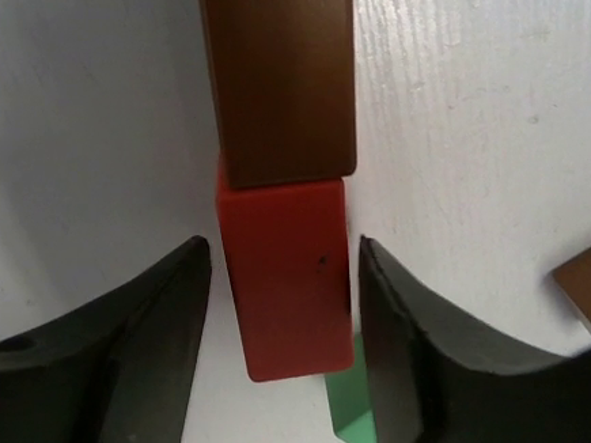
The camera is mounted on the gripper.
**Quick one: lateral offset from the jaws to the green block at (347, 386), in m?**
Right 0.020 m.

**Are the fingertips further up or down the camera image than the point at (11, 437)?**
Up.

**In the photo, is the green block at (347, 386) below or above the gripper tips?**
Below.

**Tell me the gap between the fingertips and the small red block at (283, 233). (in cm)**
2.6 cm.

